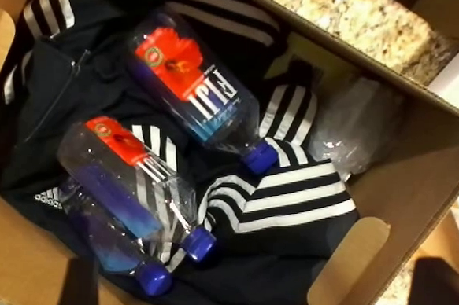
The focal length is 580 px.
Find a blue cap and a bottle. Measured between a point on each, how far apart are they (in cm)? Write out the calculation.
Blue cap: at (197, 244), depth ≈ 54.1 cm
Bottle: at (179, 71), depth ≈ 52.1 cm
Difference across the image ≈ 15.8 cm
Depth difference = 54.1 - 52.1 = 2.0 cm
Distance = √(difference across the image² + depth difference²) = √(15.8² + 2.0²) = 15.9 cm
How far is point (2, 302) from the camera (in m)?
0.50
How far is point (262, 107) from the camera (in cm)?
58.9
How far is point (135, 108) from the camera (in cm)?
59.3
